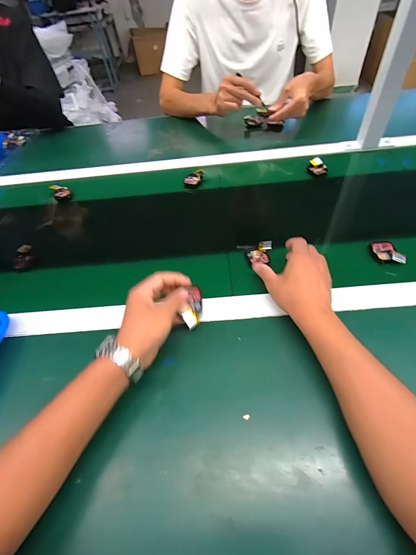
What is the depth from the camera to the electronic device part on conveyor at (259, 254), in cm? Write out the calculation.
Edge pixels: (246, 254), (268, 254)
True size across the line of sight ≈ 3.8 cm
Apparent size = 268 - 246 = 22 px
Focal length ≈ 280 px
Distance from the camera = focal length * true size / apparent size = 280 * 3.8 / 22 = 48.4 cm
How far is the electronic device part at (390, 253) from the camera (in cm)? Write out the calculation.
Edge pixels: (371, 253), (405, 255)
True size across the line of sight ≈ 5.7 cm
Apparent size = sqrt((405 - 371)^2 + (255 - 253)^2) = 34 px
Distance from the camera = focal length * true size / apparent size = 280 * 5.7 / 34 = 46.9 cm
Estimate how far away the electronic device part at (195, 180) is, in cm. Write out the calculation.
Edge pixels: (183, 184), (204, 174)
True size across the line of sight ≈ 5.3 cm
Apparent size = sqrt((204 - 183)^2 + (184 - 174)^2) = 23 px
Distance from the camera = focal length * true size / apparent size = 280 * 5.3 / 23 = 64.5 cm
